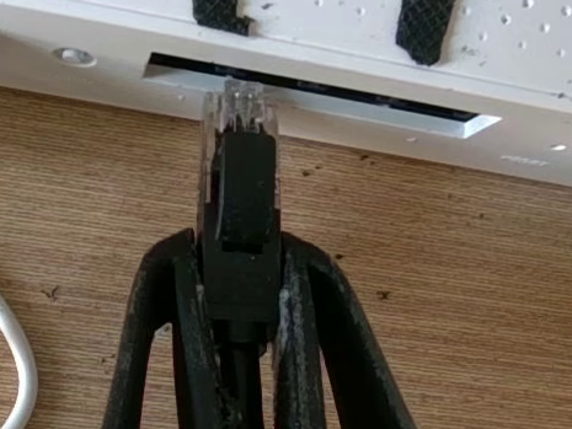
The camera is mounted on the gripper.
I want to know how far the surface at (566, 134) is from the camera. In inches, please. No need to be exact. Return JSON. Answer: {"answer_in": 5}
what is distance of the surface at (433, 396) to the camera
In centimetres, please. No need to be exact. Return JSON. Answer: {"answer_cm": 15}
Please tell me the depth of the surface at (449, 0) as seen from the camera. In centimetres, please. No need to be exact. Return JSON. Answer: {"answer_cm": 12}
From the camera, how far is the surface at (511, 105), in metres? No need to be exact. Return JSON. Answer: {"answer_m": 0.13}
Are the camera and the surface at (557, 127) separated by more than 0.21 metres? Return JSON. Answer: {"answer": false}
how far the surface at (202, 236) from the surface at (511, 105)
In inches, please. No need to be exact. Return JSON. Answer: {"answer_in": 2}
